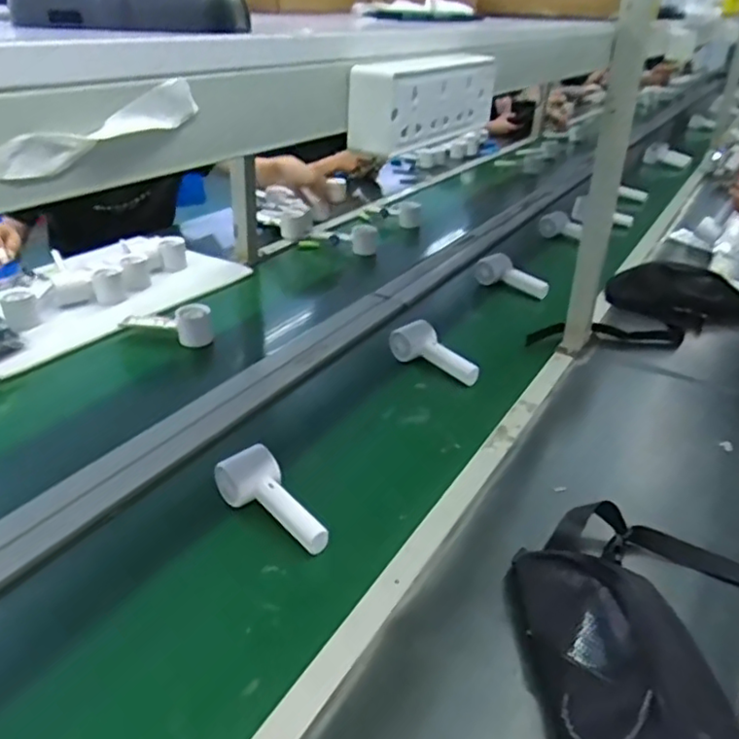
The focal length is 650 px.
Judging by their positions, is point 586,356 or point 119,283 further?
point 119,283

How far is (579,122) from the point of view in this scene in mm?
2425

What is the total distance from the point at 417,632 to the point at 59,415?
0.76m

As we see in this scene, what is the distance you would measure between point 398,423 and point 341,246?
68.5 centimetres

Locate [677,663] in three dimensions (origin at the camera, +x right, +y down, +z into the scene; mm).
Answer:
(258, 247, 543)

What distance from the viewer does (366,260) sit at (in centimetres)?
149.5

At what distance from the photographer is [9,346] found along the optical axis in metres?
1.00

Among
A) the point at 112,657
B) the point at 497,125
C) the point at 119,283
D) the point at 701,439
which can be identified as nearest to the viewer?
the point at 112,657

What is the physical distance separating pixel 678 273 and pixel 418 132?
38.93 inches

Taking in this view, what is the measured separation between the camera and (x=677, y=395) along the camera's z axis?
1.01m

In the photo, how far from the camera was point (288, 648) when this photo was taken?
0.58 m

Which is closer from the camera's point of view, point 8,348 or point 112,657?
point 112,657

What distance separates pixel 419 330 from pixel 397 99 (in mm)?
656

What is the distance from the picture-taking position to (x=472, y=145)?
2.23 metres

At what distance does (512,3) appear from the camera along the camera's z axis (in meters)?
0.92

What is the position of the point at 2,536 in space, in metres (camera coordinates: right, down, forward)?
(-0.529, 0.240, 0.932)

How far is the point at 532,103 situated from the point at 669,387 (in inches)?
62.69

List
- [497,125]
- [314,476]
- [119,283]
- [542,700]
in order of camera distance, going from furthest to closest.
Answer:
[497,125]
[119,283]
[314,476]
[542,700]

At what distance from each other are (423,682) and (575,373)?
61.0 centimetres

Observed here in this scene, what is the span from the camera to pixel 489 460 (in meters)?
0.85

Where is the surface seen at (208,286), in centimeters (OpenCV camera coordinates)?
(-32.3, -16.7, 129.7)

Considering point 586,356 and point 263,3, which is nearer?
point 263,3

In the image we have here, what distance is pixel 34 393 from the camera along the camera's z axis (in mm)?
1031
